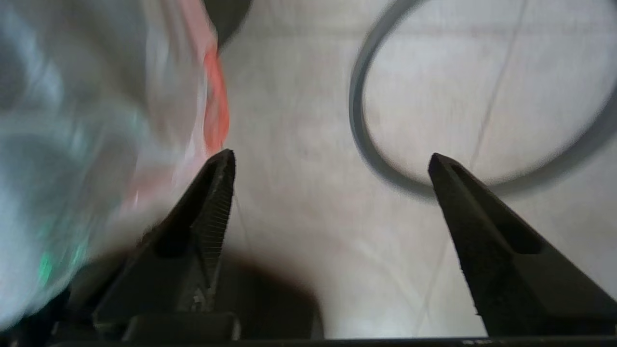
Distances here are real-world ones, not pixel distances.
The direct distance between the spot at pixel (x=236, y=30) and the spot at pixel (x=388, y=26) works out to 6 inches.
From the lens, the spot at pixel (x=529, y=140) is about 13 inches away.
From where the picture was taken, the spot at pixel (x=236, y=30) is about 12 inches away.
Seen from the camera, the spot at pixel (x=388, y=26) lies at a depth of 11 inches.
